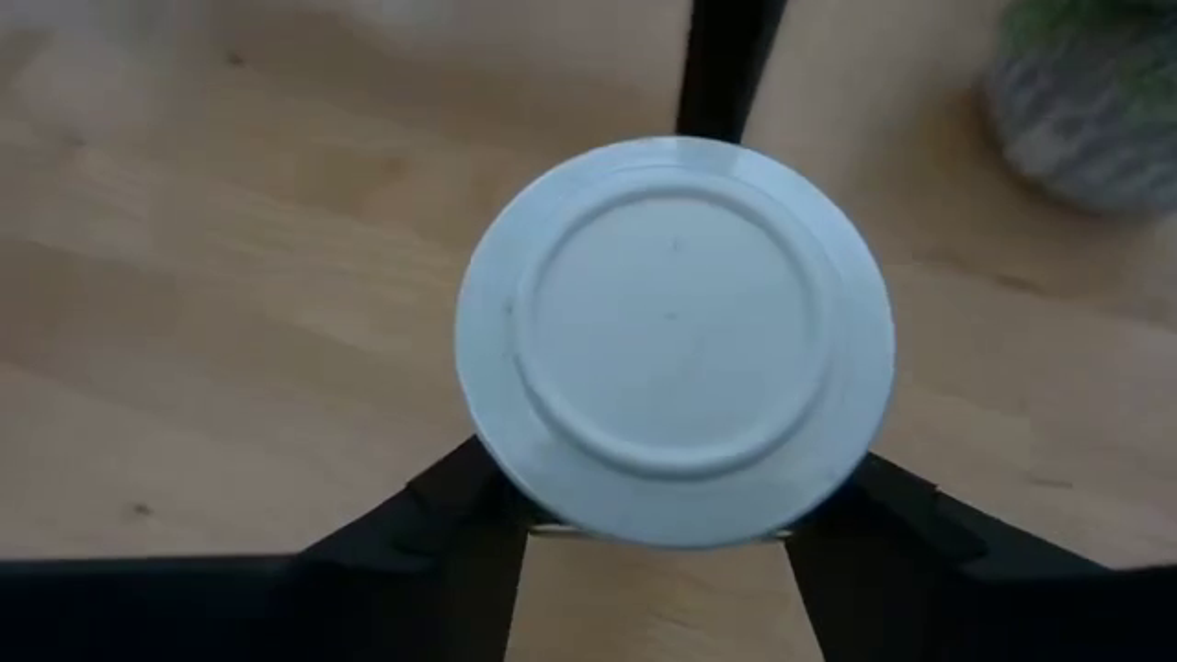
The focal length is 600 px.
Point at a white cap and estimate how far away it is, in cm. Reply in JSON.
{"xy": [675, 331], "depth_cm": 6.6}
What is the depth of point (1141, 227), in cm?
21.1
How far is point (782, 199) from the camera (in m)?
0.074
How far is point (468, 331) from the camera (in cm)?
7.1
